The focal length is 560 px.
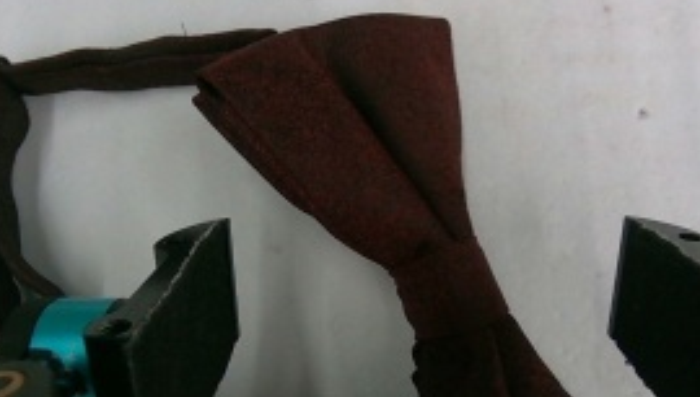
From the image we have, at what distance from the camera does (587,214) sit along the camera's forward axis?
0.126 m

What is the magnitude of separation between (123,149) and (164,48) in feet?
0.079

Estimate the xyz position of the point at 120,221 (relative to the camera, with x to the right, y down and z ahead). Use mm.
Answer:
(-50, 5, 125)

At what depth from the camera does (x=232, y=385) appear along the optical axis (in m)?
0.118

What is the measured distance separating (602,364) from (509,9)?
8.4cm

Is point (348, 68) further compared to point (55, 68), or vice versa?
point (55, 68)

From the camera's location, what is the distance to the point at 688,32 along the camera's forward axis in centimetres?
13.5

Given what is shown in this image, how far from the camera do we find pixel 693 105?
0.131 m

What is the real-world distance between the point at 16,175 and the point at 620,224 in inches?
5.35

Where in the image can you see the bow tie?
(413, 273)

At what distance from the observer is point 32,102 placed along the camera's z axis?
0.130m

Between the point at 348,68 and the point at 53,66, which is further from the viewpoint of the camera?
the point at 53,66

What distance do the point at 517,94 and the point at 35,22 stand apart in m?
0.112

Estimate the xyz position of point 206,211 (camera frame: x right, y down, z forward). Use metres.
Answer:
(-0.031, 0.003, 0.124)

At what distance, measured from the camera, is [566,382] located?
0.119 meters

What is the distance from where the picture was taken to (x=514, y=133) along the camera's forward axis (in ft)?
0.423

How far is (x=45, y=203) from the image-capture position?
0.412 ft
